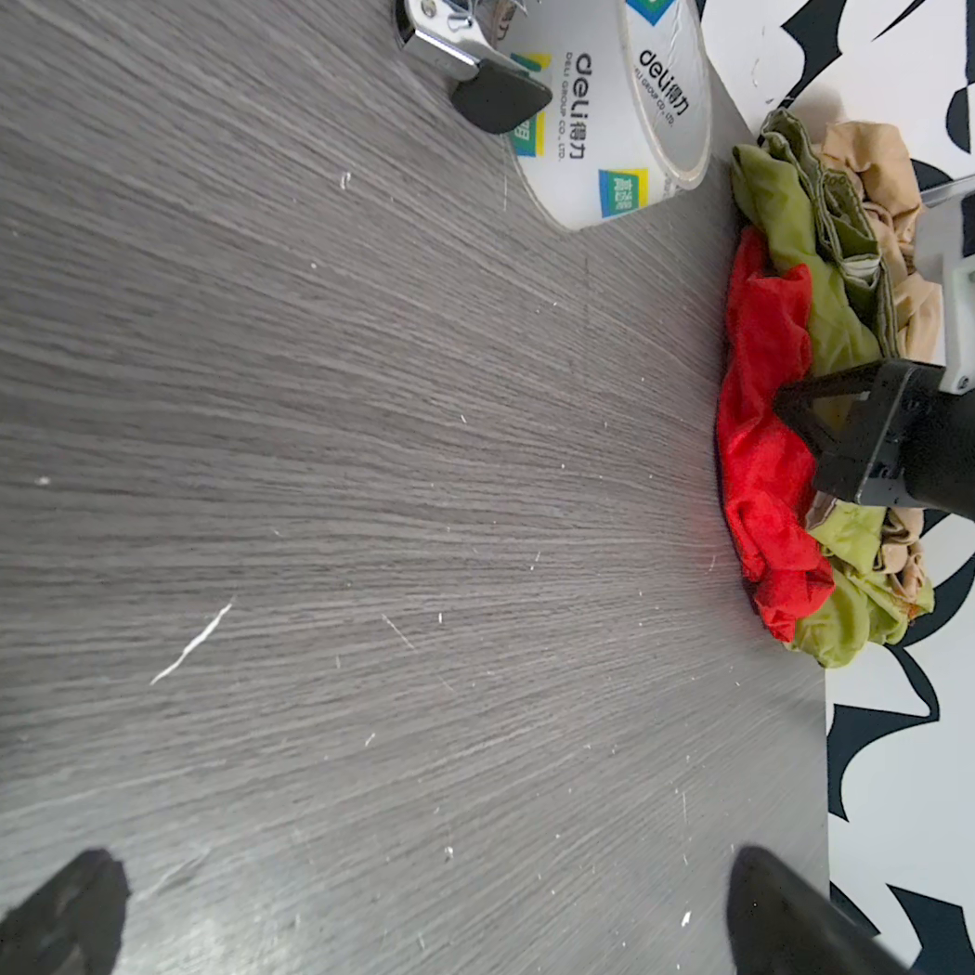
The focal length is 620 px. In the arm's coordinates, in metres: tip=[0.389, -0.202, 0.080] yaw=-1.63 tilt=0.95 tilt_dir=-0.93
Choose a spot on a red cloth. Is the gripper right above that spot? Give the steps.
Red cloth: at (768, 461)
Spot straight below the gripper: (190, 805)
Error right in the picture ≈ 0.363 m
Error up in the picture ≈ 0.120 m
Picture right, in the arm's axes = (cos(yaw), sin(yaw)) = (cos(-1.63), sin(-1.63)) = (-0.059, -0.998)
Picture up, in the arm's axes = (-sin(yaw), cos(yaw)) = (0.998, -0.059)
Move = error right × picture right + error up × picture up = 0.363 × (-0.059, -0.998) + 0.120 × (0.998, -0.059) = (0.098, -0.369) m
Target = tip + move = (0.389, -0.202) + (0.098, -0.369) = (0.487, -0.571) m
Length of the move = √(0.098² + (-0.369)²) = 0.382 m
Lined up (within 0.02 m)? 0.382 ≥ 0.02, so no
